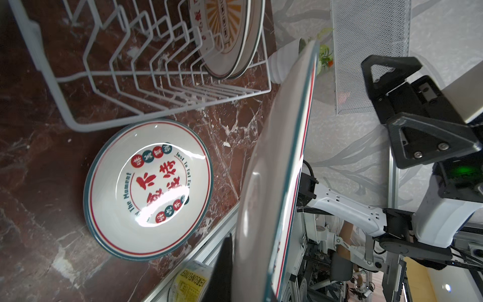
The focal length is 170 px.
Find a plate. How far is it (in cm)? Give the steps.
Location: (148, 188)
Endpoints: (90, 167), (205, 212)
Size in pixels = √((205 - 90)² + (212 - 167)²) = 123 px
Actual size ≈ 19.5 cm
Depth = focal length × actual size / size in pixels = 170 × 19.5 / 123 = 27.0 cm
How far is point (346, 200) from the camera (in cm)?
47.9
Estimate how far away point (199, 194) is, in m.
0.330
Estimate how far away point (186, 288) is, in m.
0.280
